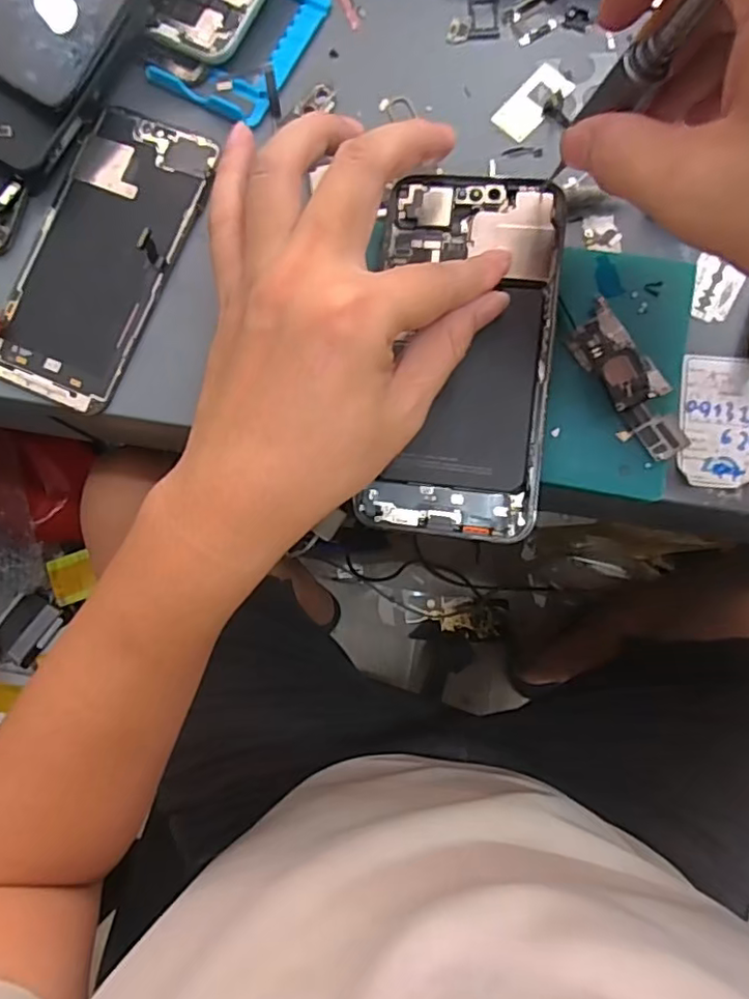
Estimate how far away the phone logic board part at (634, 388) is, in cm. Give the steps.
Edges: (596, 299), (681, 451)
True size parallel to the image plane: about 7.4 cm
Size in pixels = sqrt((681 - 596)^2 + (451 - 299)^2) = 174 px
Focal length: about 610 px
Distance from the camera = focal length * true size / size in pixels = 610 * 7.4 / 174 = 25.9 cm
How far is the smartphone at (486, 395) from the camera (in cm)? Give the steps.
Edges: (479, 177), (446, 537)
True size parallel to the image plane: about 15.9 cm
Size in pixels = sqrt((479 - 446)^2 + (537 - 177)^2) = 362 px
Distance from the camera = focal length * true size / size in pixels = 610 * 15.9 / 362 = 26.8 cm
